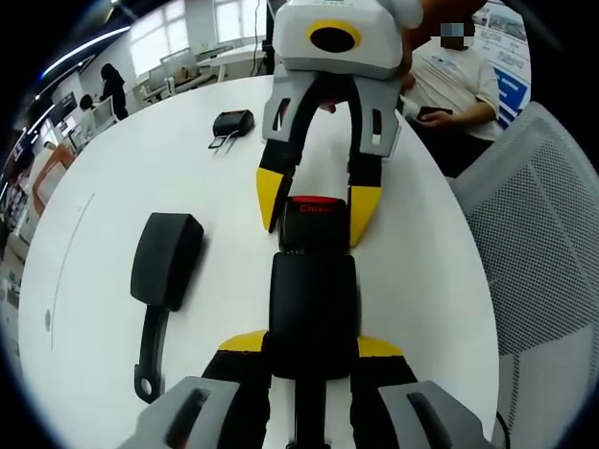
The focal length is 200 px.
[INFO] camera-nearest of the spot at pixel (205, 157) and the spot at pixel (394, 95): spot at pixel (394, 95)
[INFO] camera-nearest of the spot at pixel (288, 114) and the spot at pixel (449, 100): spot at pixel (288, 114)
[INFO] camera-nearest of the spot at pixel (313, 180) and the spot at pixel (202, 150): spot at pixel (313, 180)
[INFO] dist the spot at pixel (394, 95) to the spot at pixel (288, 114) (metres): 0.08
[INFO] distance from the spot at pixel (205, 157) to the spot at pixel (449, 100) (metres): 0.92
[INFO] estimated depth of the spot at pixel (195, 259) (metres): 0.15
